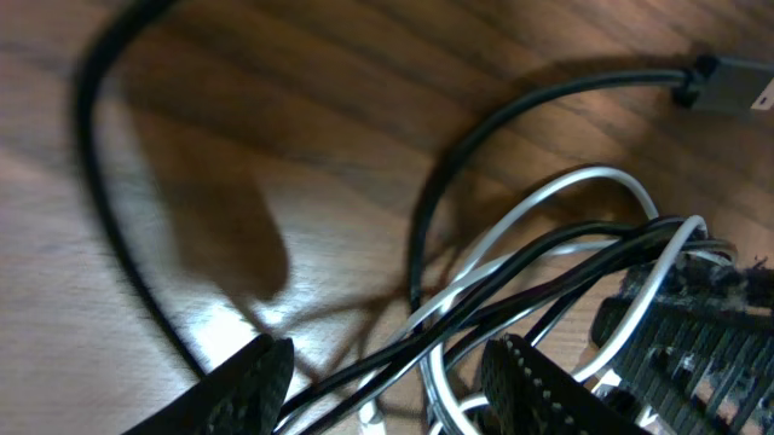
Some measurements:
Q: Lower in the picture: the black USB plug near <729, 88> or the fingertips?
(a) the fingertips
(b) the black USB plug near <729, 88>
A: (a)
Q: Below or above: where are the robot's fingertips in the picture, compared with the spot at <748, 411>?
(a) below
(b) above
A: (b)
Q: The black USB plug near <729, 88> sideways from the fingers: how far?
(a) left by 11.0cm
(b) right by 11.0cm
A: (b)
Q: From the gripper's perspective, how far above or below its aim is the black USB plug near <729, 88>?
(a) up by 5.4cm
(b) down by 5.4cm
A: (a)
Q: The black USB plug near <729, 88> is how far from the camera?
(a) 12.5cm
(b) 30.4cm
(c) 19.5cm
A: (a)
